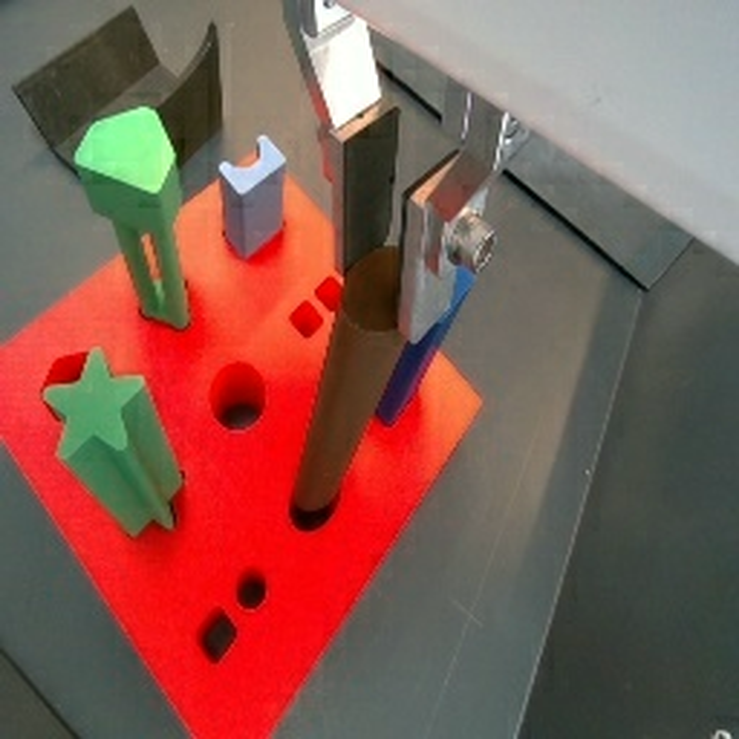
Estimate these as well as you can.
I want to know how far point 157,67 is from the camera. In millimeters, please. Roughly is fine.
Around 426 millimetres.
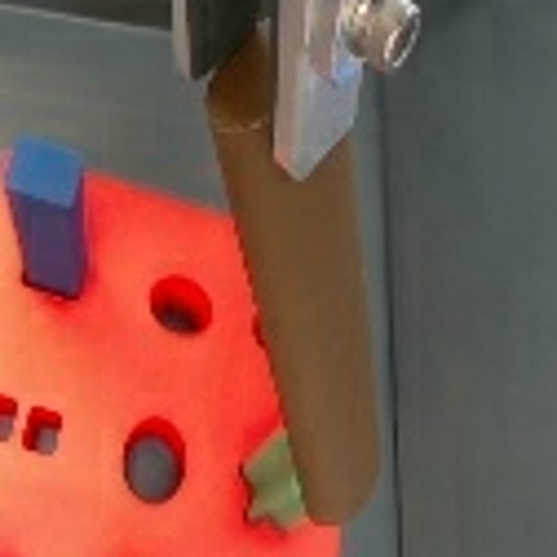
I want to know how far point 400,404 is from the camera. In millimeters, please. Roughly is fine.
Around 470 millimetres.
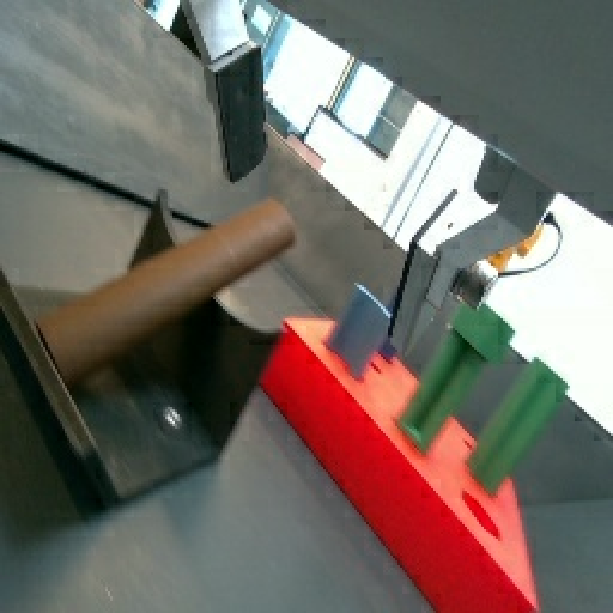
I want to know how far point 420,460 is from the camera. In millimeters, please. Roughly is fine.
Around 285 millimetres.
